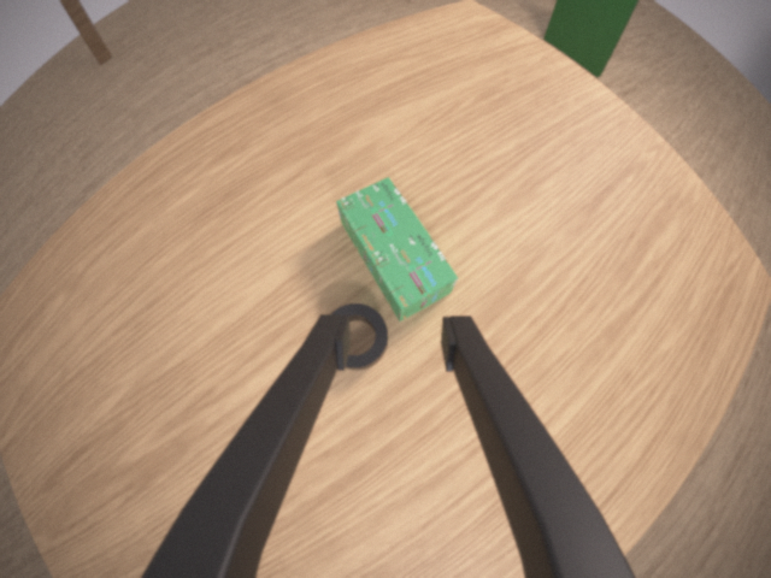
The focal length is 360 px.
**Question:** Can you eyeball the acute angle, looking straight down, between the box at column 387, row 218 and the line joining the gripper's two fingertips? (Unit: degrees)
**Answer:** 60

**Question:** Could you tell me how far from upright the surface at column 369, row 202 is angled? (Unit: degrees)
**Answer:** 90

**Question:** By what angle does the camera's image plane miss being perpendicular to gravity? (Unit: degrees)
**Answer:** 19

